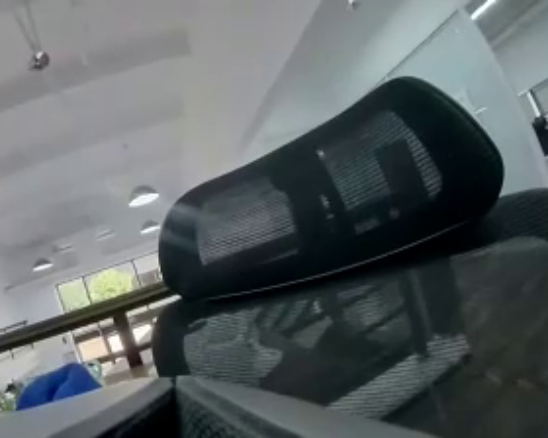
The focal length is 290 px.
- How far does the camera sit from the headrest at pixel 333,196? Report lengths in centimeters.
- 31.4 centimeters
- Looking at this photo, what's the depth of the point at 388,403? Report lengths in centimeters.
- 27.5 centimeters
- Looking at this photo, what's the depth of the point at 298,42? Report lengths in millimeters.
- 1882 millimeters
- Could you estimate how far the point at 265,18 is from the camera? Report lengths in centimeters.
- 204.7 centimeters
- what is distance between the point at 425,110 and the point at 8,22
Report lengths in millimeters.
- 3254 millimeters
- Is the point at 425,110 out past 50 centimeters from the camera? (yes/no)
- No
